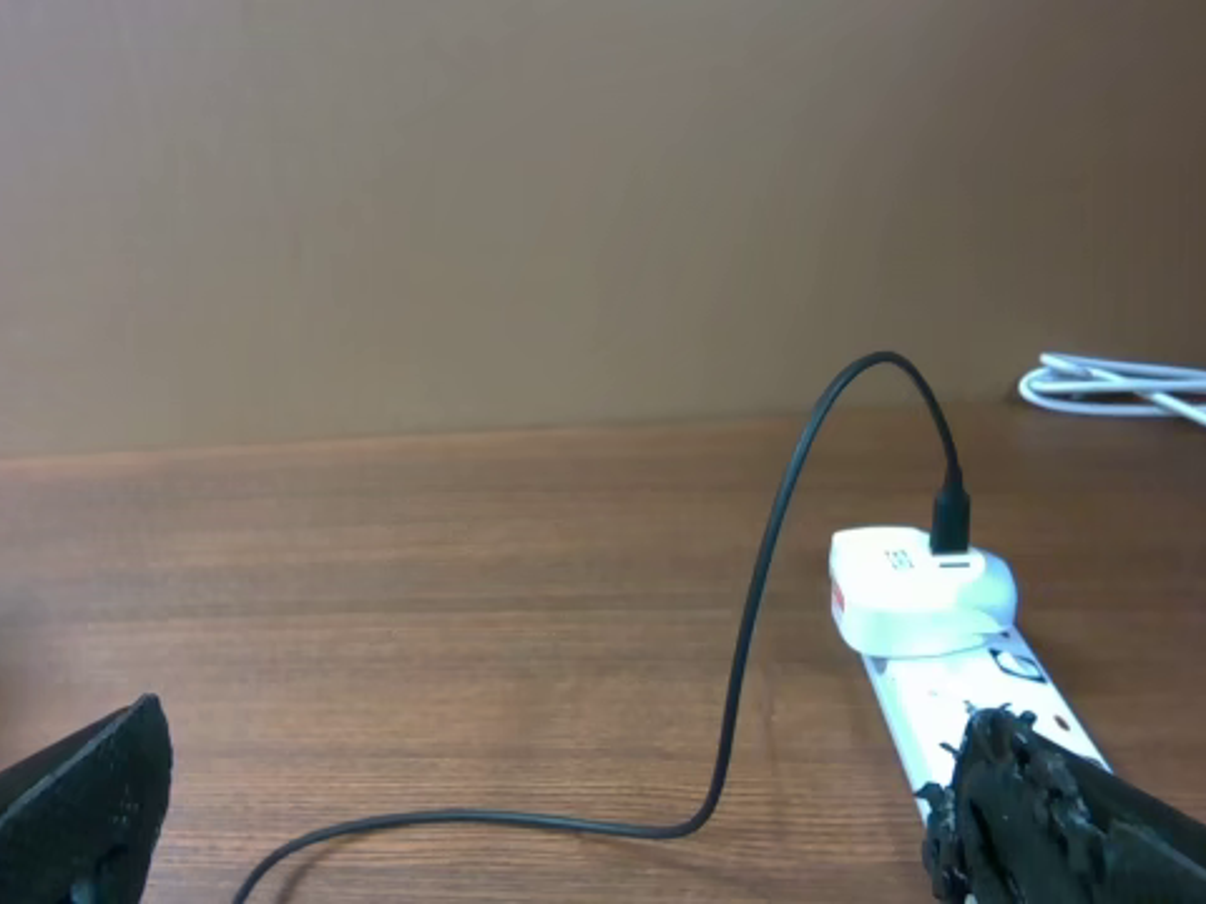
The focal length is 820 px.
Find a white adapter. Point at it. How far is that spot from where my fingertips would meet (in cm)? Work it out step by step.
Where the fingertips would meet: at (561, 748), depth ≈ 9.5 cm
White adapter: at (925, 606), depth ≈ 32.4 cm
Forward = object depth - fingertip depth = 32.4 - 9.5 = 22.9 cm
Right of the fingertips ≈ 14.5 cm
Down from the fingertips ≈ 2.8 cm
Total distance = sqrt(forward^2 + right^2 + down^2) = sqrt(22.9^2 + 14.5^2 + 2.8^2) = 27.2 cm
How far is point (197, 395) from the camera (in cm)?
64.3
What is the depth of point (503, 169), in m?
0.556
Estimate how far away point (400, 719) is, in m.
0.358
